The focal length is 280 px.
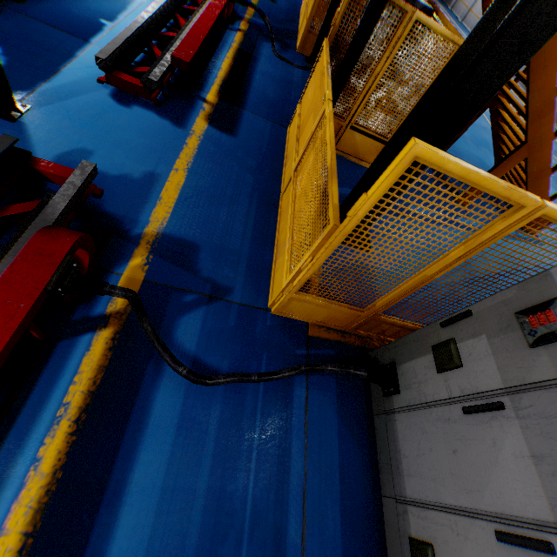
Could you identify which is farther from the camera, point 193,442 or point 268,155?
point 268,155

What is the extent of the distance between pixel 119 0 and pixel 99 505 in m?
8.30

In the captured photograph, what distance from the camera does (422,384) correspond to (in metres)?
2.53

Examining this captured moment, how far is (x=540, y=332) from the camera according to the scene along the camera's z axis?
1771mm

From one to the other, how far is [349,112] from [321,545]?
20.0ft

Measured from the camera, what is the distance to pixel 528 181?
19.8 ft

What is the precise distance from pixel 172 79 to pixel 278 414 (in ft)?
18.4

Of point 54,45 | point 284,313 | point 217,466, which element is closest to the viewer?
point 217,466

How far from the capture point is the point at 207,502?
7.16 feet

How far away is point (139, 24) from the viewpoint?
4672 millimetres

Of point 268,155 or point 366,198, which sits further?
point 268,155

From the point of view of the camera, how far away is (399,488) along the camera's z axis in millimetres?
2467

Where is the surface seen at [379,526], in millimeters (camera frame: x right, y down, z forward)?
(914, 2250, 2531)

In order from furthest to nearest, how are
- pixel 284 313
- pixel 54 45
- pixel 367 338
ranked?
pixel 54 45, pixel 367 338, pixel 284 313

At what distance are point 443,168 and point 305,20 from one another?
8892mm

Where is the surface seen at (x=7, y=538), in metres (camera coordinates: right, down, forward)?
(-1.70, 1.63, 1.75)

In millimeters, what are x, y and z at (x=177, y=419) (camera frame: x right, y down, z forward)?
(-861, 1211, 2385)

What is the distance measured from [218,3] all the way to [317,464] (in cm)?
826

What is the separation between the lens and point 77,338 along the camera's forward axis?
2420 mm

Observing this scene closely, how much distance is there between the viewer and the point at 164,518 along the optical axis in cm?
205

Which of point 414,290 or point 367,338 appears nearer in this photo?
point 414,290

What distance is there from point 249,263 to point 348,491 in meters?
2.56

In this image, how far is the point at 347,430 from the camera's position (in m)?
2.87
